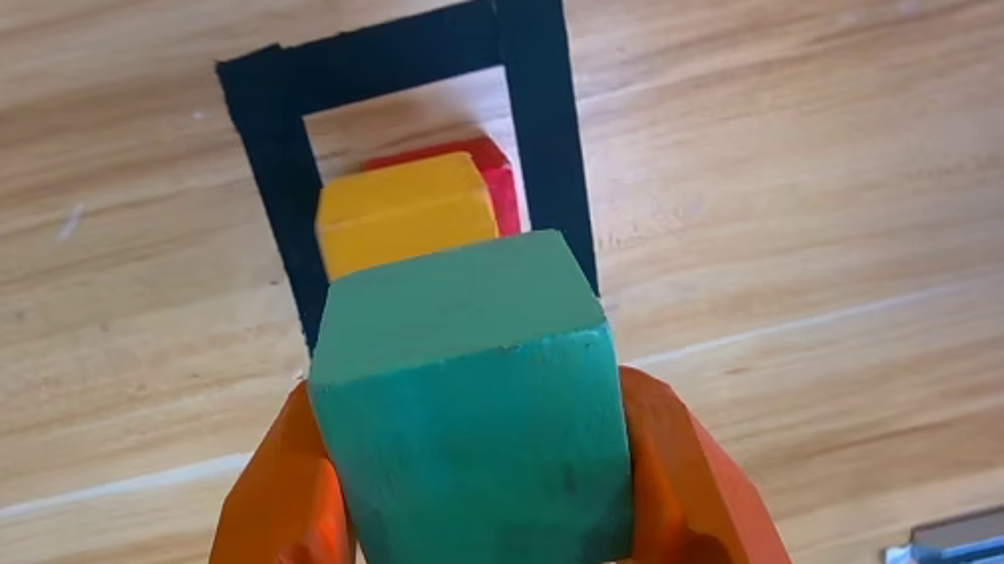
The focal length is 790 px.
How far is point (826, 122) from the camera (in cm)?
25.0
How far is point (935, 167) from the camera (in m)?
0.26
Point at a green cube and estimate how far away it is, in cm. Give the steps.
Pixel: (476, 410)
Opposite edges: (327, 445), (618, 387)
Size in pixels = sqrt((618 - 327)^2 + (445 - 387)^2) = 297 px
Physical size: about 4.1 cm
Depth = focal length * physical size / size in pixels = 790 * 4.1 / 297 = 10.9 cm
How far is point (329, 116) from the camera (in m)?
0.24
